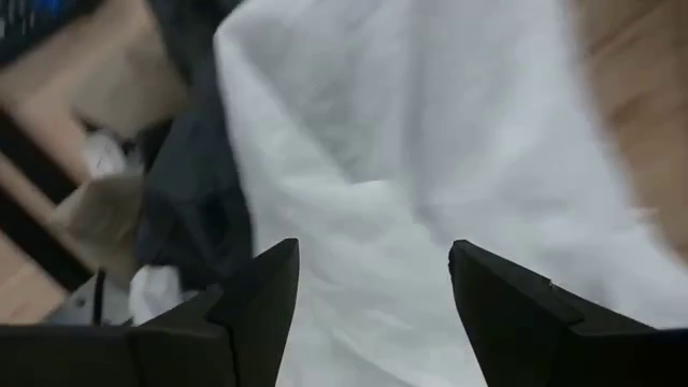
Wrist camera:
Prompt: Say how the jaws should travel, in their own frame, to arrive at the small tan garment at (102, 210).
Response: 8.8 in left, then 2.3 in down, then 7.1 in forward

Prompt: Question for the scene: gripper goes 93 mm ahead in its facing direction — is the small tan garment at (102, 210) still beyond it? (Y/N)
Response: Y

